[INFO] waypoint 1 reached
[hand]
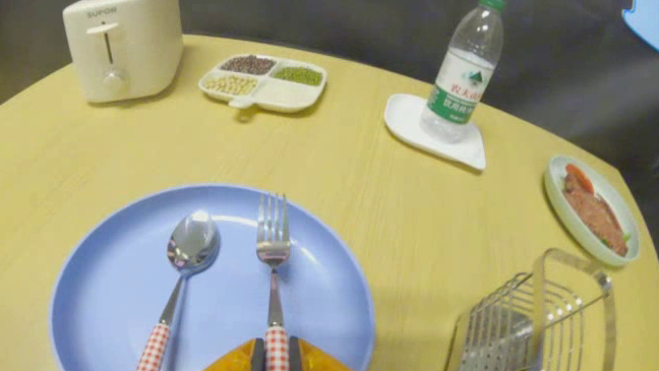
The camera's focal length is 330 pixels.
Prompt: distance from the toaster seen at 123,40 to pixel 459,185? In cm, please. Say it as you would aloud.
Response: Forty-four centimetres.

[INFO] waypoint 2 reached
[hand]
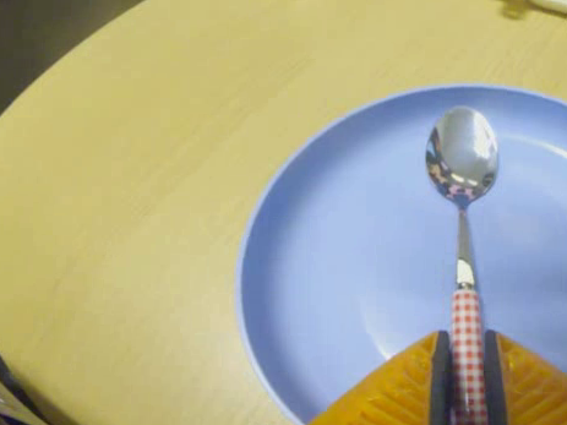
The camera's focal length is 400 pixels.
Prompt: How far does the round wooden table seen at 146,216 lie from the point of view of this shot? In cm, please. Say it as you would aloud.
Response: Twenty-five centimetres.

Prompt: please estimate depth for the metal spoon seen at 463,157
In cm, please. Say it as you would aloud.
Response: Eighteen centimetres.

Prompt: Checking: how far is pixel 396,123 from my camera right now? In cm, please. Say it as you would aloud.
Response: Twenty centimetres.

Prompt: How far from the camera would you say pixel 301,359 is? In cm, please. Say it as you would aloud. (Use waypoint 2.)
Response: Sixteen centimetres.

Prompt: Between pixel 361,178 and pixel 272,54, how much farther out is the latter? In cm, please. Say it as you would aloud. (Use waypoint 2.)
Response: Ten centimetres.

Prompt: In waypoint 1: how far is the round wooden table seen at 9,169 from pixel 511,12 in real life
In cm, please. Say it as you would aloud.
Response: Eighty-four centimetres.

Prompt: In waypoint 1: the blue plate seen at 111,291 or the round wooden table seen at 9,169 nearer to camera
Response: The blue plate.

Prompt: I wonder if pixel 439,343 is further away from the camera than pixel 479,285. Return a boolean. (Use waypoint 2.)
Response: False

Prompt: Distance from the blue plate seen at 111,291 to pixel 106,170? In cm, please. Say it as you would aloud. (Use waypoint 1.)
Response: Sixteen centimetres.

